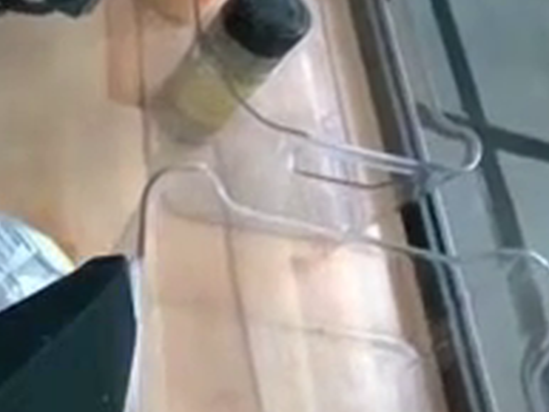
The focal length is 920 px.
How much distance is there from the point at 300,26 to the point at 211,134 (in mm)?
95

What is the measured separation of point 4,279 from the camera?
40.9 cm

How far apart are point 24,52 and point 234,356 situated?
206mm

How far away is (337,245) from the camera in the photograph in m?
0.582

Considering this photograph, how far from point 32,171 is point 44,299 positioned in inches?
16.20

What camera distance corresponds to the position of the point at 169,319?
1.608ft

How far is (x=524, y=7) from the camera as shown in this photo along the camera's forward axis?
2679 millimetres

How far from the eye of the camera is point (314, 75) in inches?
25.71

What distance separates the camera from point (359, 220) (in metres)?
0.604

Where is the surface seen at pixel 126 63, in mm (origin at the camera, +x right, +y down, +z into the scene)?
(-88, -87, 565)

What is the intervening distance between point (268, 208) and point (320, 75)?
0.136m

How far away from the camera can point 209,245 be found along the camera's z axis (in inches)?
20.81

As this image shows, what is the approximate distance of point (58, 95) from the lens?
1.722 feet

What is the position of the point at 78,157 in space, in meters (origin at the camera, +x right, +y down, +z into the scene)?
(-0.105, -0.027, 0.511)

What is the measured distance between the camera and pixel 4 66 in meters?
0.516

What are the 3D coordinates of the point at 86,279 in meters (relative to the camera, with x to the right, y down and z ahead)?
(-0.020, 0.008, 0.100)
